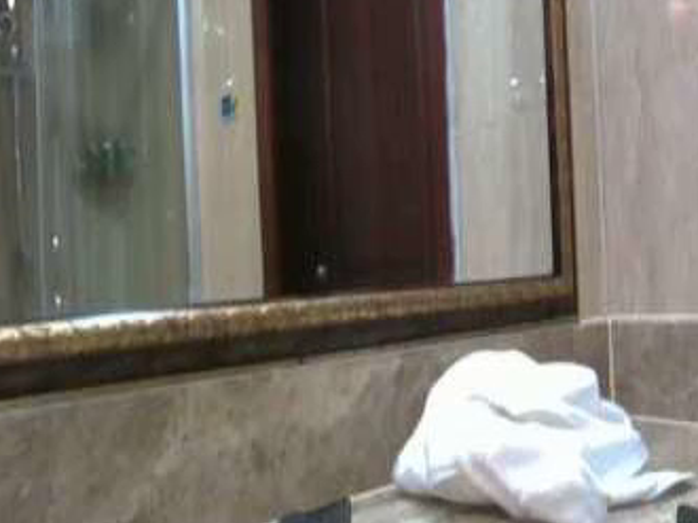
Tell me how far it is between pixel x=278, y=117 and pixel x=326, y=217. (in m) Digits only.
0.24

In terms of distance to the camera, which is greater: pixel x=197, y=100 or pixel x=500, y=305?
pixel x=197, y=100

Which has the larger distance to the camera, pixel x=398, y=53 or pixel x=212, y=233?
pixel x=212, y=233

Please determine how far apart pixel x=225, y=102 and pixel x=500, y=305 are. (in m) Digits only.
1.32

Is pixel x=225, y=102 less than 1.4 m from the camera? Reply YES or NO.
NO

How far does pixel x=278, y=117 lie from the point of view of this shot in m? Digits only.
1.81

